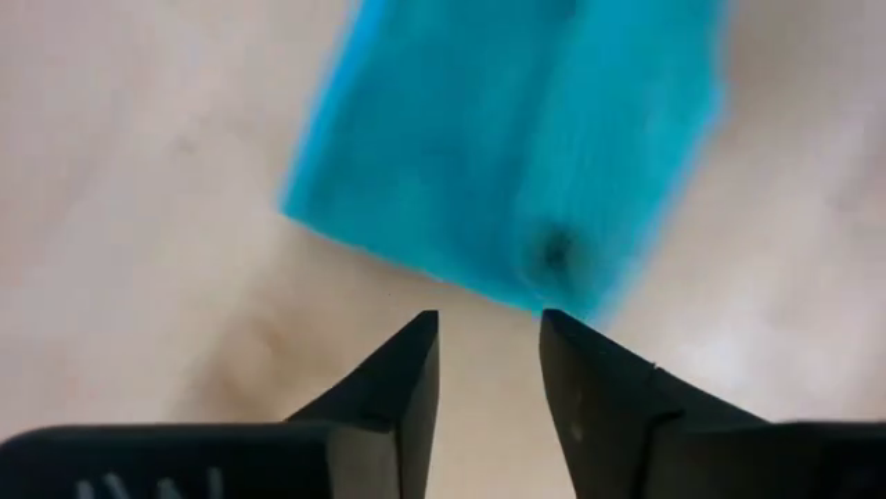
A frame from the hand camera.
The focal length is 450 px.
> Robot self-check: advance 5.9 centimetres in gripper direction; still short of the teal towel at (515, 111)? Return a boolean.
false
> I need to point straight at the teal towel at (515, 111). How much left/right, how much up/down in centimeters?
right: 1.0 centimetres; up: 5.0 centimetres
